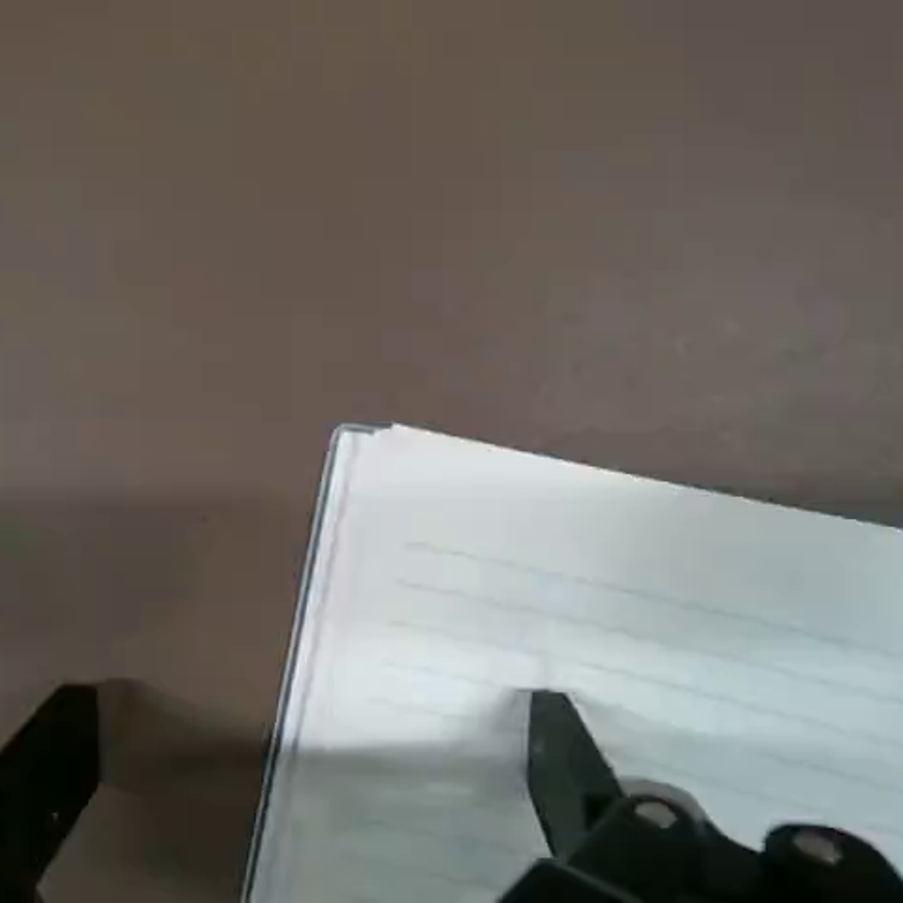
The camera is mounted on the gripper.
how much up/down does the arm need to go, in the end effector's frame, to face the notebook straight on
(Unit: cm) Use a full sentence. The up/down move of the end effector in its own frame that lines it up with the notebook is 1.5 cm up.
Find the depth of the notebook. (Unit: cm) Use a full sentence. The range from the camera to the notebook is 14.0 cm.
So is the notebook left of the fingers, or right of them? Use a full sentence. To center on the notebook, the arm must translate right.
